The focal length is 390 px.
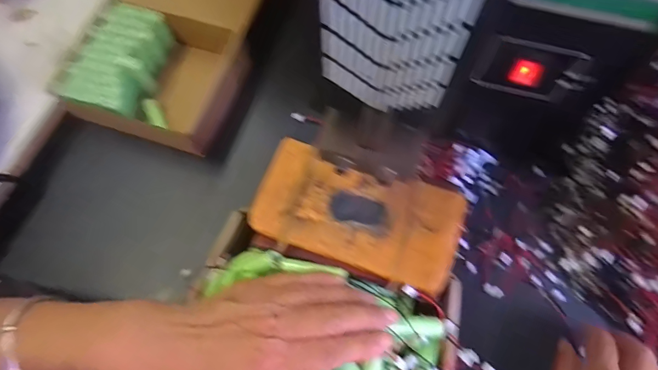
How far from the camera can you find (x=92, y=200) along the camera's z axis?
418 millimetres

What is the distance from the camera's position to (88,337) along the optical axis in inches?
9.67

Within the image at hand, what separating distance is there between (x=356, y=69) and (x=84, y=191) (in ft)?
1.22

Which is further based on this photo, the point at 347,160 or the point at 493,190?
the point at 493,190

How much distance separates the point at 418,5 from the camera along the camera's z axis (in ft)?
0.42

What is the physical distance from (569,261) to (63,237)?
0.50 m

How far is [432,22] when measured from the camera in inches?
5.26

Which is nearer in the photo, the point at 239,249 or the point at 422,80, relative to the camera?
the point at 422,80

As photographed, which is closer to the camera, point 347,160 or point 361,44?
point 361,44

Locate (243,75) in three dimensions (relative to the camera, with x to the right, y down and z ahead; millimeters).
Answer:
(-95, -122, 436)

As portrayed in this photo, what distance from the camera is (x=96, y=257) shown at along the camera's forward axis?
40.8cm

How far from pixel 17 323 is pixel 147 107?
245mm

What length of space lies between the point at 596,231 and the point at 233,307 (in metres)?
0.34

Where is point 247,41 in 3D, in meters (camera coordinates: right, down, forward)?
(-0.088, -0.155, 0.423)

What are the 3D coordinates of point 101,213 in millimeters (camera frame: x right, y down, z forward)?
(-243, 31, 419)

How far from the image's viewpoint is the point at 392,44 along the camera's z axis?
0.488 feet

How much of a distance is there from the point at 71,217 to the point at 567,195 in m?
0.51

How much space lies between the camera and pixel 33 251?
39.0 centimetres

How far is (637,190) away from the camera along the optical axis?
0.36 m

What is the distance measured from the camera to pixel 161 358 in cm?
23.2

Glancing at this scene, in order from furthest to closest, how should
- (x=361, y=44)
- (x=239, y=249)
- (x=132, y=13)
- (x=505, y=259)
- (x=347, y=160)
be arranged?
(x=132, y=13) → (x=505, y=259) → (x=239, y=249) → (x=347, y=160) → (x=361, y=44)

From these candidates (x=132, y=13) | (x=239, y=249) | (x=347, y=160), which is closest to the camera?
(x=347, y=160)

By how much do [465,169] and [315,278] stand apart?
214mm
